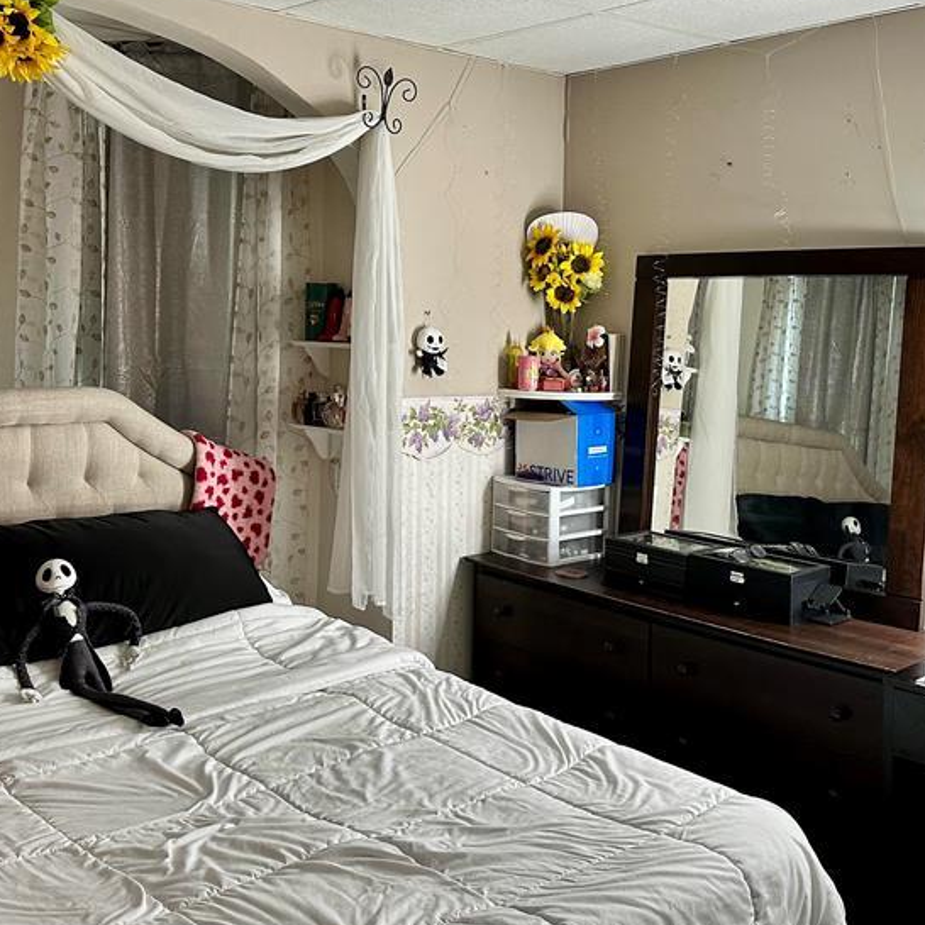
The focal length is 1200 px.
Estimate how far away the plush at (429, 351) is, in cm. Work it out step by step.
Opposite edges: (429, 323), (429, 379)
Real size ≈ 17.4 cm
Size in the image = 379 − 323 = 56 px
Distance from the camera = focal length × real size ÷ size in the image = 1200 × 17.4 ÷ 56 = 372.9 cm
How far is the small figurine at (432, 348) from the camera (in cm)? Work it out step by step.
Opposite edges: (429, 323), (429, 379)
Real size ≈ 17.4 cm
Size in the image = 379 − 323 = 56 px
Distance from the camera = focal length × real size ÷ size in the image = 1200 × 17.4 ÷ 56 = 372.9 cm
